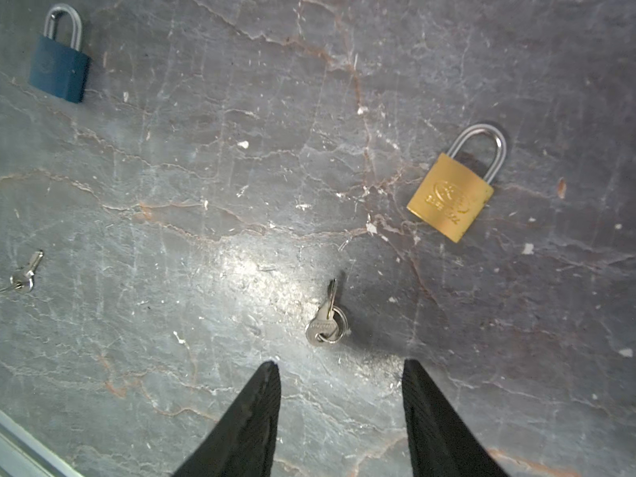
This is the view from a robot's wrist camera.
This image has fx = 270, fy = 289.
Treating the image as a 2D array with row 0 at the bottom, is the small blue padlock near 60,63 in a lower-numbered row than the key near 26,277? Return JSON. -> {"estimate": "no"}
Which would a vertical shutter slit moving right-to-left across the frame expose last, the key near 26,277 or the brass padlock near 449,199? Return JSON. -> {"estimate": "the key"}
Is the list [the key near 26,277, the brass padlock near 449,199] already sorted by image x from largest to smallest, with x growing rightward? Return JSON. -> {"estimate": "no"}
